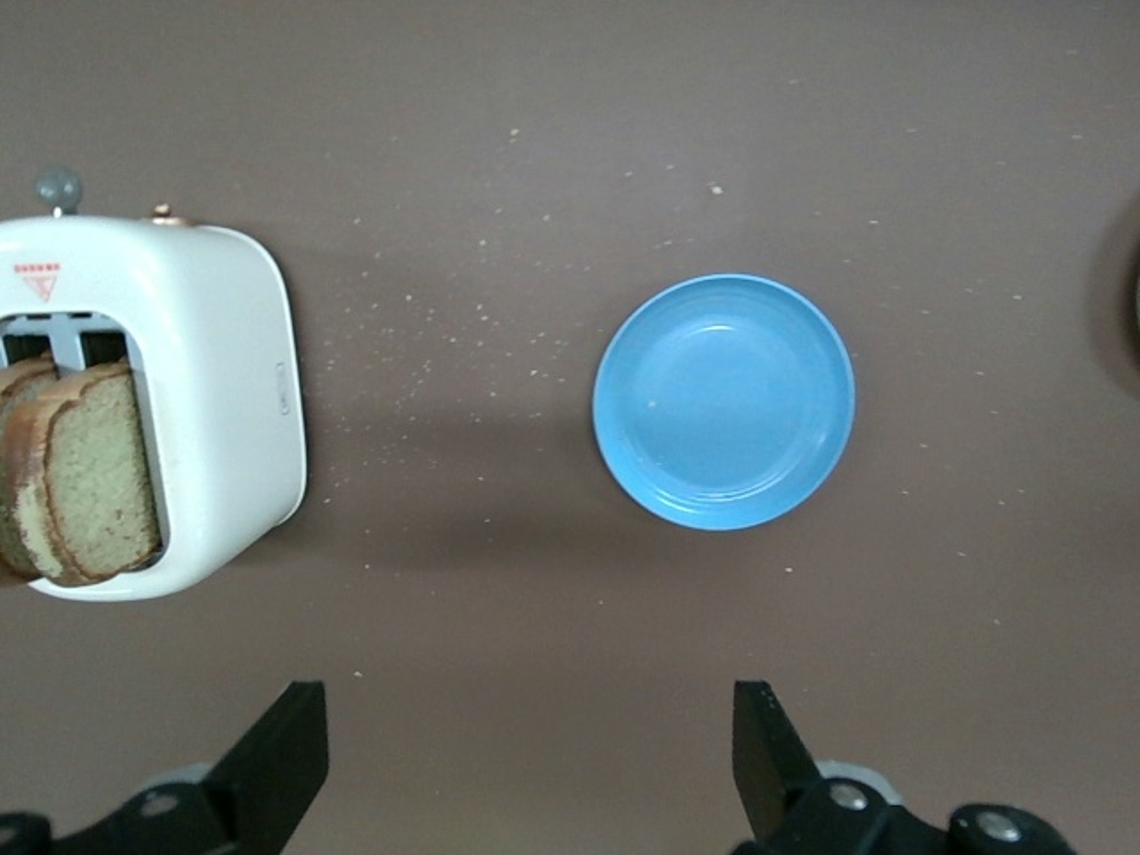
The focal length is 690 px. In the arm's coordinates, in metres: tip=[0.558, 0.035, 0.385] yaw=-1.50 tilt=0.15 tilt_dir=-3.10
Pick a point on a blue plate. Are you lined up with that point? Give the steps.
Blue plate: at (725, 382)
Going straight down, the gripper lands at: (564, 395)
Gap right in the image ≈ 0.126 m
Gap up in the image ≈ 0.009 m
Image right, in the arm's axes = (cos(yaw), sin(yaw)) = (cos(-1.50), sin(-1.50)) = (0.071, -0.997)
Image up, in the arm's axes = (-sin(yaw), cos(yaw)) = (0.997, 0.071)
Move = gap right × image right + gap up × image up = 0.126 × (0.071, -0.997) + 0.009 × (0.997, 0.071) = (0.018, -0.125) m
Goal = tip + move = (0.558, 0.035) + (0.018, -0.125) = (0.576, -0.090) m
Length of the move = √(0.018² + (-0.125)²) = 0.126 m
Lined up (within 0.02 m)? 0.126 ≥ 0.02, so no
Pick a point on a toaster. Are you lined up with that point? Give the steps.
Toaster: at (168, 294)
Going straight down, the gripper lands at: (564, 395)
Gap right in the image ≈ -0.211 m
Gap up in the image ≈ 0.090 m
Image right, in the arm's axes = (cos(yaw), sin(yaw)) = (cos(-1.50), sin(-1.50)) = (0.071, -0.997)
Image up, in the arm's axes = (-sin(yaw), cos(yaw)) = (0.997, 0.071)
Move = gap right × image right + gap up × image up = -0.211 × (0.071, -0.997) + 0.090 × (0.997, 0.071) = (0.075, 0.217) m
Goal = tip + move = (0.558, 0.035) + (0.075, 0.217) = (0.633, 0.252) m
Length of the move = √(0.075² + 0.217²) = 0.230 m
Lined up (within 0.02 m)? 0.230 ≥ 0.02, so no
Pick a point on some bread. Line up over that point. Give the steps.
Bread: at (81, 497)
Going straight down, the gripper lands at: (564, 395)
Gap right in the image ≈ -0.238 m
Gap up in the image ≈ -0.007 m
Image right, in the arm's axes = (cos(yaw), sin(yaw)) = (cos(-1.50), sin(-1.50)) = (0.071, -0.997)
Image up, in the arm's axes = (-sin(yaw), cos(yaw)) = (0.997, 0.071)
Move = gap right × image right + gap up × image up = -0.238 × (0.071, -0.997) + (-0.007) × (0.997, 0.071) = (-0.024, 0.237) m
Goal = tip + move = (0.558, 0.035) + (-0.024, 0.237) = (0.534, 0.272) m
Length of the move = √((-0.024)² + 0.237²) = 0.238 m
Lined up before the move (within 0.02 m)? 0.238 ≥ 0.02, so no
